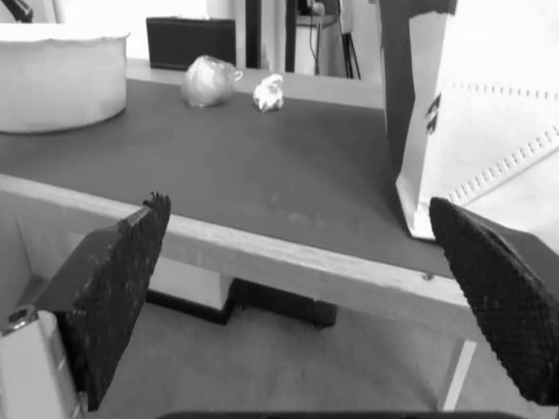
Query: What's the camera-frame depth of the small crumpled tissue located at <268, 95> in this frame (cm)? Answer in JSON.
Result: {"value_cm": 55.1}
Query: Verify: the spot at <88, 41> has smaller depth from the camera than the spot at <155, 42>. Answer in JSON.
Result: {"value": true}
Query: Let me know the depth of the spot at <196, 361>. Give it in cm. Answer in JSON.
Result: {"value_cm": 113.4}
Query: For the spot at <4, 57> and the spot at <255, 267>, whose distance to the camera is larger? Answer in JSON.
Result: {"value": "spot at <4, 57>"}
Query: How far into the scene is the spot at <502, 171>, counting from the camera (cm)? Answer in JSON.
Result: {"value_cm": 23.2}
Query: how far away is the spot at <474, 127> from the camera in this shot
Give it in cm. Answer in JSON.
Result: {"value_cm": 23.2}
